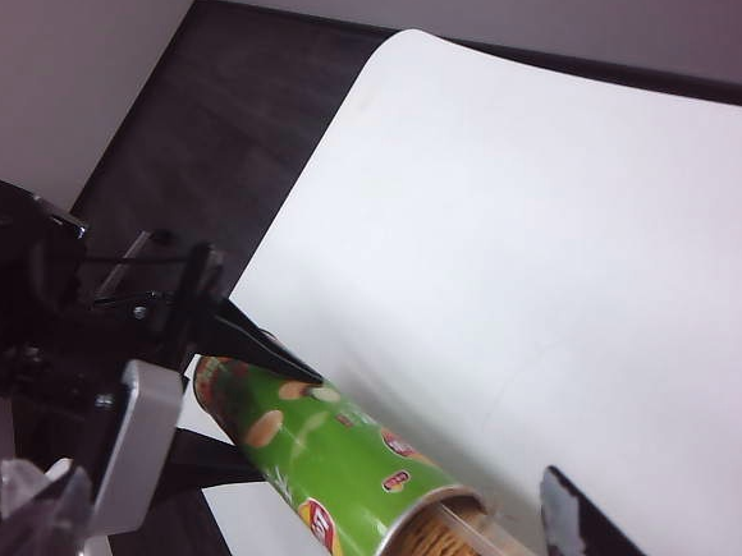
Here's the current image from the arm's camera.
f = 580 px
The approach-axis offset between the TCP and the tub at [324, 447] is 4.9 inches.
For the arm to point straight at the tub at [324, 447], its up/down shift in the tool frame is 5.7 inches down.
